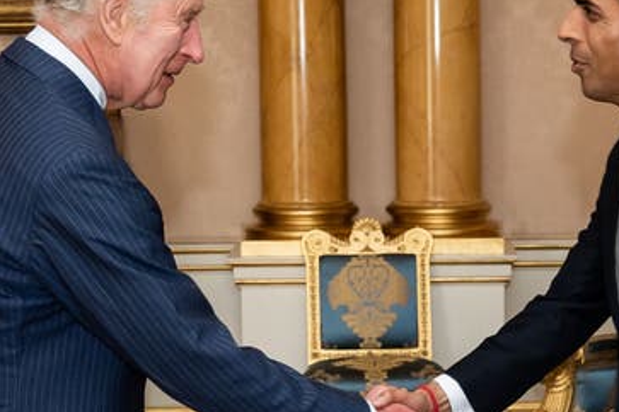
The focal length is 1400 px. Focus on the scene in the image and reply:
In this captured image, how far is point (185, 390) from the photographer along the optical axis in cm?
214

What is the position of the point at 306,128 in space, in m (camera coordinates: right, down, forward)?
(-0.01, -0.34, 6.24)

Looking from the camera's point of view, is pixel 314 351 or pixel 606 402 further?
pixel 314 351

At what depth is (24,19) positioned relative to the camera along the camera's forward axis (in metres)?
6.47

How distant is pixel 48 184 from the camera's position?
6.52 feet

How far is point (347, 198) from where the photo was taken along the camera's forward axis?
21.1ft

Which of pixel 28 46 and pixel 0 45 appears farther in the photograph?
pixel 0 45

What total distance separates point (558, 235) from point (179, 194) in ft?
5.91

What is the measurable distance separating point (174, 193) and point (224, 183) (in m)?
0.24

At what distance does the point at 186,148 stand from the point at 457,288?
147cm

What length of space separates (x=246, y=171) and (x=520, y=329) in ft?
12.6

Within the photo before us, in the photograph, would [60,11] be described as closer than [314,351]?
Yes

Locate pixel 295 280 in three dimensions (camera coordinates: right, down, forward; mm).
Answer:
(-60, 325, 6132)

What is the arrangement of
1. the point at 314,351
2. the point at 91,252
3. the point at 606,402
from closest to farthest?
the point at 91,252 → the point at 606,402 → the point at 314,351

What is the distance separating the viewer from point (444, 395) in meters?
2.89

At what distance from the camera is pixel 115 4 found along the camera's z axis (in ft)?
7.16

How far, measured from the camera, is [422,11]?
6.17 meters

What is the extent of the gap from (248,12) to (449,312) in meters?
1.70

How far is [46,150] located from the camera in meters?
2.01

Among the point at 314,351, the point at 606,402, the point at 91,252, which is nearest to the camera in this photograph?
the point at 91,252

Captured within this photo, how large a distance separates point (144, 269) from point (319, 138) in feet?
14.0

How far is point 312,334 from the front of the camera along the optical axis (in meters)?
5.94

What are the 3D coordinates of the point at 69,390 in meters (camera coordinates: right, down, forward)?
(-0.35, 0.27, 2.06)
